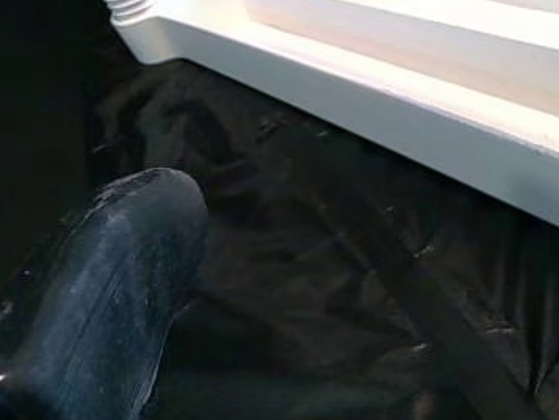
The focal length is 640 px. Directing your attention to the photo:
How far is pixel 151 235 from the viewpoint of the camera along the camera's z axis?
0.082m

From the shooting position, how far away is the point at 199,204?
105 mm

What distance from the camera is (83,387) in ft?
0.216

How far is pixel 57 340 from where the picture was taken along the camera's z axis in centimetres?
6.4

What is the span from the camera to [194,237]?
100 mm

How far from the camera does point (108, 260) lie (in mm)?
73

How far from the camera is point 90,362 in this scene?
2.64 inches

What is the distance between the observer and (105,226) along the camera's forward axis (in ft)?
0.251

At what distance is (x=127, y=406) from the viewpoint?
78 millimetres
